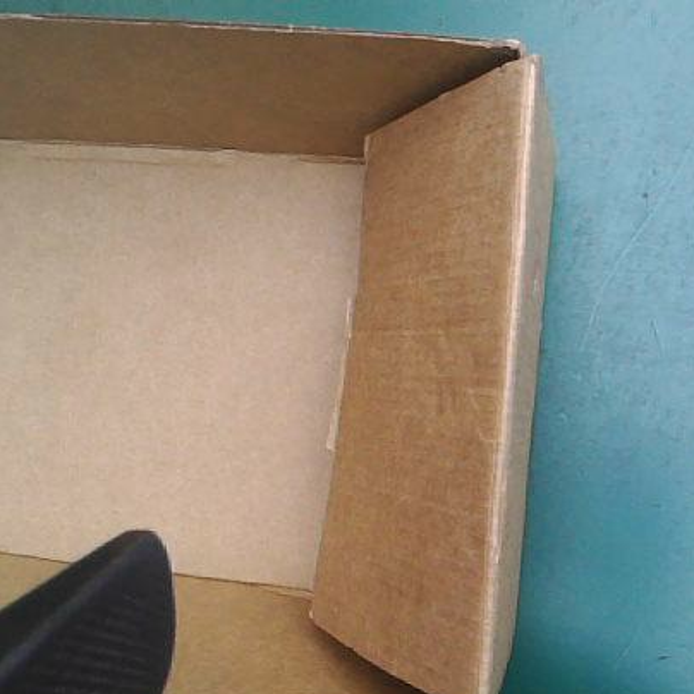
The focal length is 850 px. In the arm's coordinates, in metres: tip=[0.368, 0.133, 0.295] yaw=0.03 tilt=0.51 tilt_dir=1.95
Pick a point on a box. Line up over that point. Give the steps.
Box: at (231, 261)
Spot straight below the gripper: (566, 519)
Offset right in the picture ~ -0.140 m
Offset up in the picture ~ 0.103 m
Picture right, in the arm's axes = (cos(yaw), sin(yaw)) = (cos(0.03), sin(0.03)) = (1.000, 0.030)
Picture up, in the arm's axes = (-sin(yaw), cos(yaw)) = (-0.030, 1.000)
Move = offset right * picture right + offset up * picture up = -0.140 * (1.000, 0.030) + 0.103 * (-0.030, 1.000) = (-0.143, 0.099) m
Goal = tip + move = (0.368, 0.133) + (-0.143, 0.099) = (0.225, 0.232) m
Distance to move = sqrt((-0.143)**2 + 0.099**2) = 0.174 m
Lined up already (within 0.02 m)? 0.174 >= 0.02, so no
